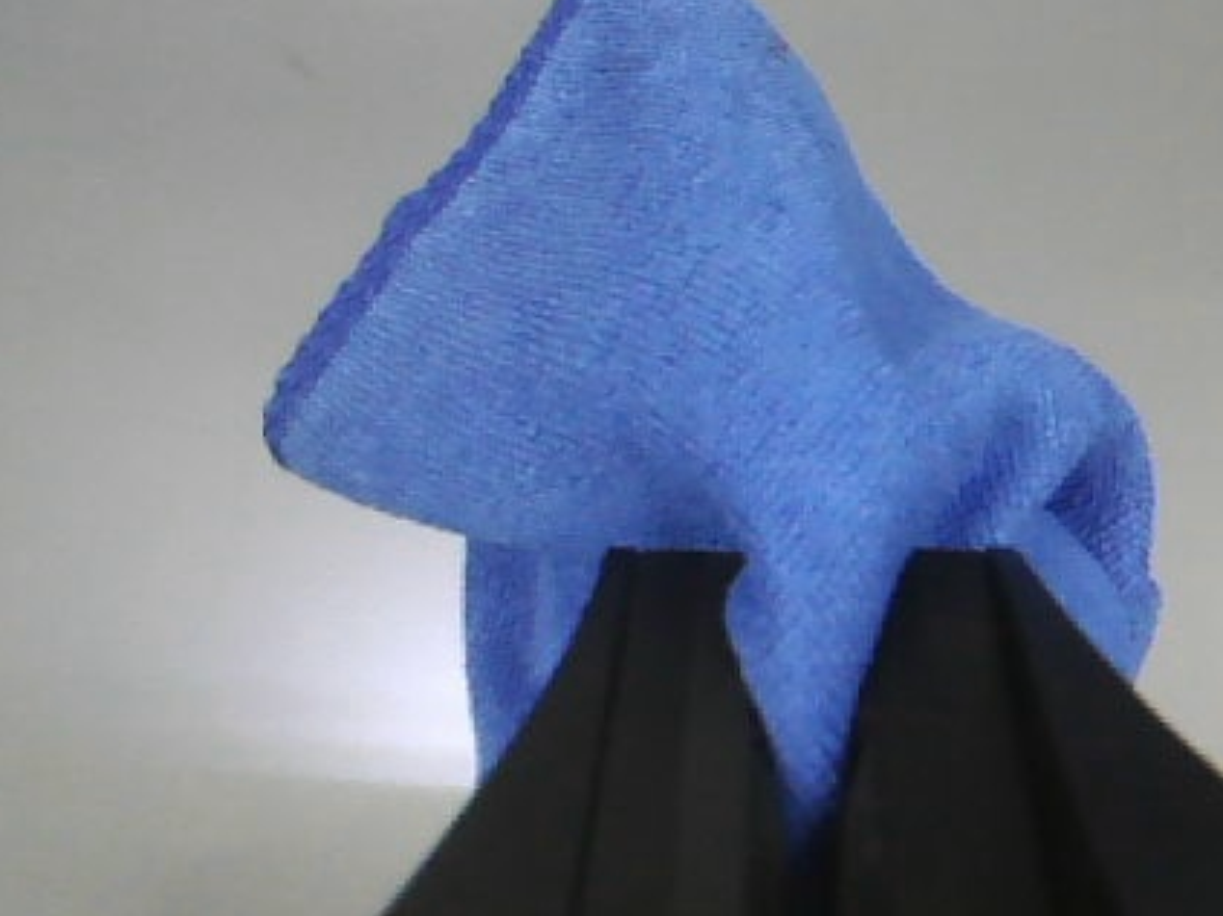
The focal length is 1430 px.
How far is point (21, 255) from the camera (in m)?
1.252
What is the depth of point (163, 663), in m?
1.117
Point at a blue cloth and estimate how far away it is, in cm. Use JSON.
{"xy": [649, 322], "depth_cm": 12.0}
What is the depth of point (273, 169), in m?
1.260
